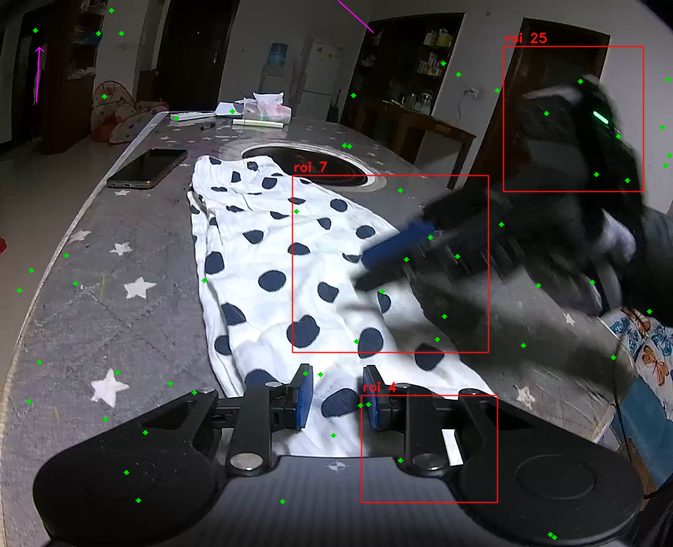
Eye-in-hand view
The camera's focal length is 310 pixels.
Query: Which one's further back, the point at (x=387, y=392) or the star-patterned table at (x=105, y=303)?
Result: star-patterned table at (x=105, y=303)
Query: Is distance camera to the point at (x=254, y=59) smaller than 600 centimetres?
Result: yes
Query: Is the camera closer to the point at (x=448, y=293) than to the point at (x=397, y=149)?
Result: yes
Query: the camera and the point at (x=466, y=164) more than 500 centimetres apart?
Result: no
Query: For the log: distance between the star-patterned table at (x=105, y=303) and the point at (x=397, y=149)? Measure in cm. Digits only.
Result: 240
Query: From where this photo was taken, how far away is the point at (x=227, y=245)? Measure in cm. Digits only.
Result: 25
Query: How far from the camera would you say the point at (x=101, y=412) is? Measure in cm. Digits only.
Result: 13
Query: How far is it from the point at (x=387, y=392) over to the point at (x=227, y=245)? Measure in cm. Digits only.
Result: 19
